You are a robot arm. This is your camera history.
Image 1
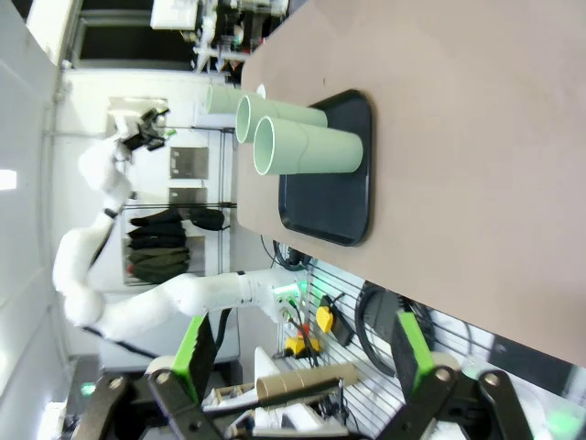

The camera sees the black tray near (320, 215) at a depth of 64.9cm.
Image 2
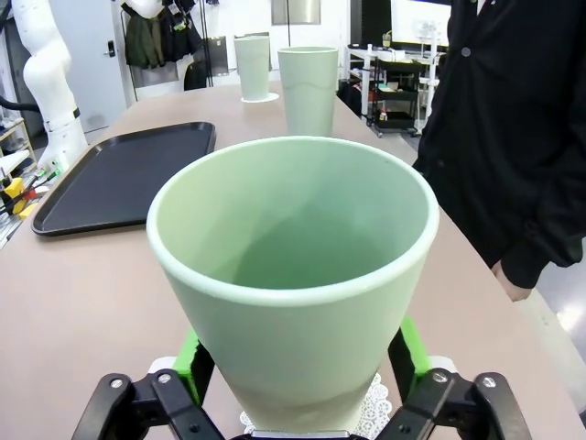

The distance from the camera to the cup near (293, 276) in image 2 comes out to 14.4cm.
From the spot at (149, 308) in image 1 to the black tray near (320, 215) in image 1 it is 61.5cm.
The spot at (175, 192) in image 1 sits 411.9cm from the camera.
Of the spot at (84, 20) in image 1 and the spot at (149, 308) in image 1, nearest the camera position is the spot at (149, 308) in image 1.
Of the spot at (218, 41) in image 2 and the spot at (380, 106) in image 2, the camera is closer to the spot at (380, 106) in image 2.
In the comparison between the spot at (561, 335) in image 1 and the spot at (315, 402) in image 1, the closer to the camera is the spot at (561, 335) in image 1.
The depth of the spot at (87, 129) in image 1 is 361.8cm.
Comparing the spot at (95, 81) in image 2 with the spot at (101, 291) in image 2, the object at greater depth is the spot at (95, 81) in image 2.
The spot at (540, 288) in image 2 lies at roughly 138.9cm from the camera.
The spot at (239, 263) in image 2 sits 13.0cm from the camera.
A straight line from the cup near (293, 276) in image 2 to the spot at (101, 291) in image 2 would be 23.3cm long.
